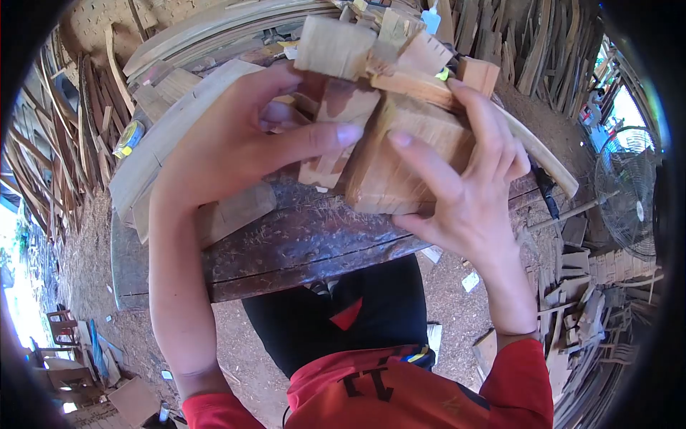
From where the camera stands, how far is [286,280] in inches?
8.89

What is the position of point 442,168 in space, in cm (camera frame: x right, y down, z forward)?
(5.8, -2.6, 11.1)

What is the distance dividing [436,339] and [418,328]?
712mm

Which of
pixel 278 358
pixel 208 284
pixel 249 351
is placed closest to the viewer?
pixel 208 284

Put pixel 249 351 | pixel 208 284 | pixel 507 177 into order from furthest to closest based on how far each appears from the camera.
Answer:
1. pixel 249 351
2. pixel 208 284
3. pixel 507 177

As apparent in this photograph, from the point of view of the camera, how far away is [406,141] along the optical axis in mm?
117

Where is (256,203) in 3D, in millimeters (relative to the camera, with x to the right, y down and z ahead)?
(-84, -12, 218)

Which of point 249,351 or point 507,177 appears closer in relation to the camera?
point 507,177

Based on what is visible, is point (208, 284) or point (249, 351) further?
point (249, 351)

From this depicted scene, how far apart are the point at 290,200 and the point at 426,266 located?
1029 millimetres

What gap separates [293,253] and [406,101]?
0.186 m

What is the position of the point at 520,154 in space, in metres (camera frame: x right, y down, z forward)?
(0.140, -0.047, 0.120)

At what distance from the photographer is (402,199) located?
19.6 cm

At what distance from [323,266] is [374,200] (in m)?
0.098

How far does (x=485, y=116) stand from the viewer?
4.12 inches

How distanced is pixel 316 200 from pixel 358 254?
0.257 feet

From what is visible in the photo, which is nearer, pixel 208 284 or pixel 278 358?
pixel 208 284

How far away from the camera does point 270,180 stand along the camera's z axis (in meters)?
0.254

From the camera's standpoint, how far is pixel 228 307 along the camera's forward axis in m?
0.988

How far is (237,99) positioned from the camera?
0.355 ft

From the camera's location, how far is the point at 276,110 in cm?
16.6

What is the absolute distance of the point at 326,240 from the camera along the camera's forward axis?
243mm

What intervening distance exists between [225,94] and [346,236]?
0.608 feet
